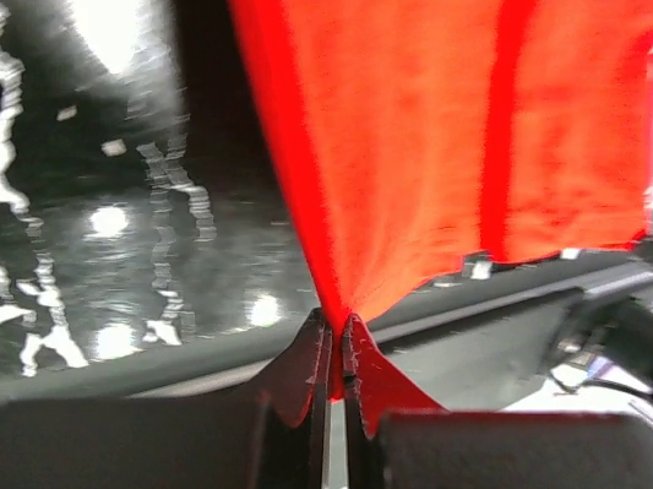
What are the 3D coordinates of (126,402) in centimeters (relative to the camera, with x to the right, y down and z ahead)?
(-1.5, 1.2, 3.5)

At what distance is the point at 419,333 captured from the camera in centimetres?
30.0

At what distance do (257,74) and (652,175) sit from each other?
14.01 inches

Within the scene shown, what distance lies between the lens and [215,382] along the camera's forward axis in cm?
22.1

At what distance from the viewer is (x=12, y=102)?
128 millimetres

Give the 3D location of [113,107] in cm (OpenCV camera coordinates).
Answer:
(-6.2, -4.0, 14.1)

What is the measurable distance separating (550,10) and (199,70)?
0.156 metres

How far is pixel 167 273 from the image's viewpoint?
17.7 centimetres

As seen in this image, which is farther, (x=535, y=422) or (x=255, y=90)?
(x=255, y=90)

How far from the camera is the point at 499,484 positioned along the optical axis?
0.031 metres

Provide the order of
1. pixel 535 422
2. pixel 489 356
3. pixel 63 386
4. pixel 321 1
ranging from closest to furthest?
1. pixel 535 422
2. pixel 321 1
3. pixel 63 386
4. pixel 489 356

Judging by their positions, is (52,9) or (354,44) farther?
(354,44)

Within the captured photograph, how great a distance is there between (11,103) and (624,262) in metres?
0.500

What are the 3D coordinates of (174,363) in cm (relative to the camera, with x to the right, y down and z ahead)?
(-6.4, 5.0, 20.0)

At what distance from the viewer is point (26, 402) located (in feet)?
0.116

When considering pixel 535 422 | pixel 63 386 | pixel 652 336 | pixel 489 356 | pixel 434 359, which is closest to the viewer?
pixel 535 422

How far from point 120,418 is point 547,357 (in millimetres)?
458

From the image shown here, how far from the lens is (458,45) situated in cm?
19.0

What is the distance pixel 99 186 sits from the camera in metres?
0.150

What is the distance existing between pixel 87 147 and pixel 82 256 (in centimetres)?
3.7

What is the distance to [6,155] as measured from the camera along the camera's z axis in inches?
5.22

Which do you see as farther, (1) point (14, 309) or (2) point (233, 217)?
(2) point (233, 217)

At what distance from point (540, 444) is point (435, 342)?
0.932 feet
